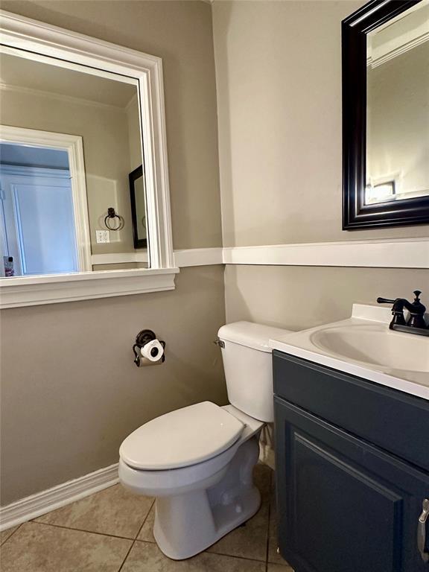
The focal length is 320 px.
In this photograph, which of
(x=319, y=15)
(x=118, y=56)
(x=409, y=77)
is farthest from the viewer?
(x=118, y=56)

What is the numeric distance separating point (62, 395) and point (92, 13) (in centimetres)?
166

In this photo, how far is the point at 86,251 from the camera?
1.78 metres

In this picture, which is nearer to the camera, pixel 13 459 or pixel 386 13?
pixel 386 13

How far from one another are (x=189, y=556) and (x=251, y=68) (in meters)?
2.04

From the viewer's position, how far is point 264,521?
132 centimetres

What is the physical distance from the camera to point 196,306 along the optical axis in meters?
1.78

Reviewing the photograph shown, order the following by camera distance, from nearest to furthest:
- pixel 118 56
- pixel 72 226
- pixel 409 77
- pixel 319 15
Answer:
pixel 409 77 < pixel 319 15 < pixel 118 56 < pixel 72 226

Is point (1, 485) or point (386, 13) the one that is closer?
point (386, 13)

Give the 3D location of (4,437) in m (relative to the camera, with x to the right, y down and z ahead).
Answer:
(-0.86, 0.62, 1.33)

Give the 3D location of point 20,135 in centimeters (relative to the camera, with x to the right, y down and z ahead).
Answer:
(-104, -81, 173)

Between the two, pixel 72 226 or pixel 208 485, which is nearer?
pixel 208 485

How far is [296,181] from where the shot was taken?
53.2 inches

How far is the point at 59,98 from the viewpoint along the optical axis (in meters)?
1.79

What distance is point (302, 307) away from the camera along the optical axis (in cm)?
140

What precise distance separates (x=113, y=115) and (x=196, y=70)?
0.53 meters

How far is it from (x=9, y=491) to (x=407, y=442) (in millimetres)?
1524

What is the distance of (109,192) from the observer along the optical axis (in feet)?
6.22

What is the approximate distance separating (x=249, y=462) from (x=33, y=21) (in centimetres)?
197

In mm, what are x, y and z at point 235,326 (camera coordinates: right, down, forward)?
(94, 180, 1437)

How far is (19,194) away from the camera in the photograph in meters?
1.71

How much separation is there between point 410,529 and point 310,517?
0.32 metres

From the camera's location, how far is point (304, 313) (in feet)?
4.56
